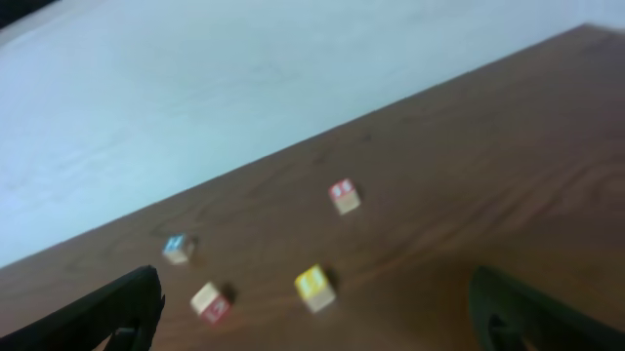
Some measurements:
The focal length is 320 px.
Input: Is the distance from the camera to the point at <437, 296> smaller than the distance from the camera to the point at <203, 220>? Reply YES or NO.
Output: YES.
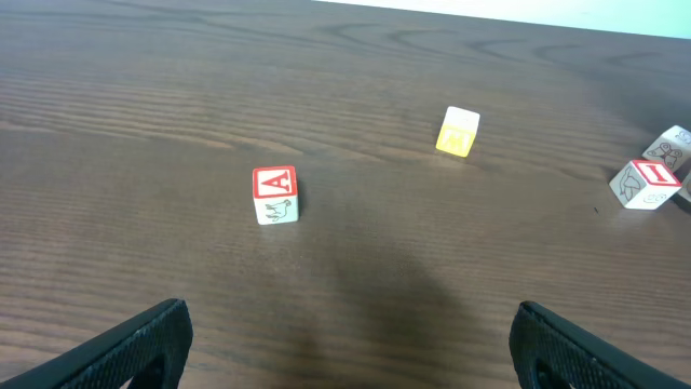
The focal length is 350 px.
Input: Is the distance from the camera to the point at <176, 312> smaller than the distance from the camera to the point at <574, 275>? Reply YES or NO.
Output: YES.
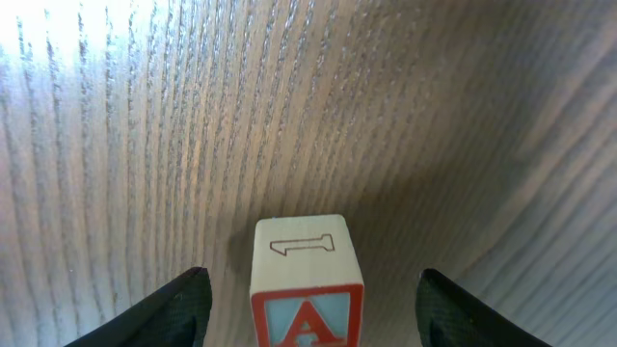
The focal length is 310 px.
Input: Is the distance from the camera to the point at <447, 201> smaller than the distance from the camera to the point at <433, 62>? Reply YES or NO.
Output: NO.
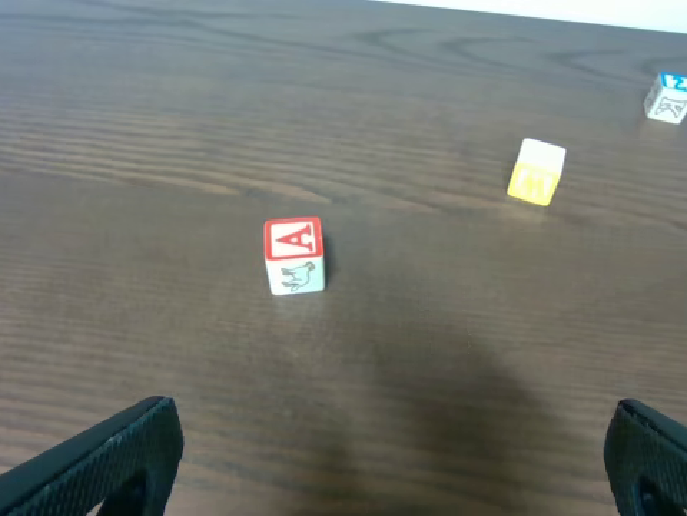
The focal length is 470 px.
Input: Is the distance from the camera to the point at <232, 112> smaller than the distance from the camera to the point at <93, 373>? Reply YES or NO.
Output: NO.
